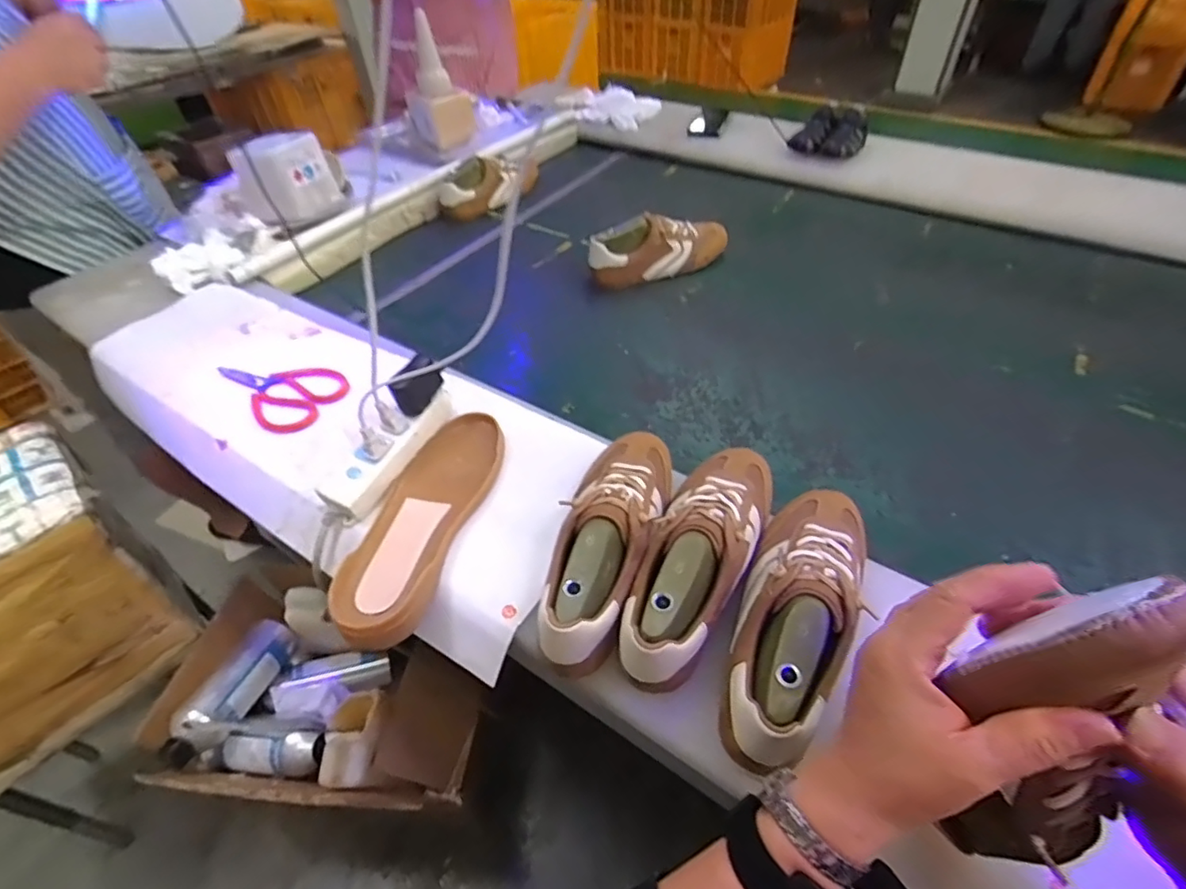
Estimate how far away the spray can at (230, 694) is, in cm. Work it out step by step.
Opposite edges: (294, 633), (172, 766)
Actual size ≈ 29.6 cm
Size in pixels = √((294 − 172)² + (766 − 633)²) = 180 px
Focal length ≈ 580 px
Distance = focal length × actual size / size in pixels = 580 × 29.6 / 180 = 95.4 cm
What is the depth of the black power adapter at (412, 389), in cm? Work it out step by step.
Opposite edges: (400, 410), (440, 370)
Actual size ≈ 6.0 cm
Size in pixels = √((440 − 400)² + (410 − 370)²) = 57 px
Distance = focal length × actual size / size in pixels = 580 × 6.0 / 57 = 61.1 cm
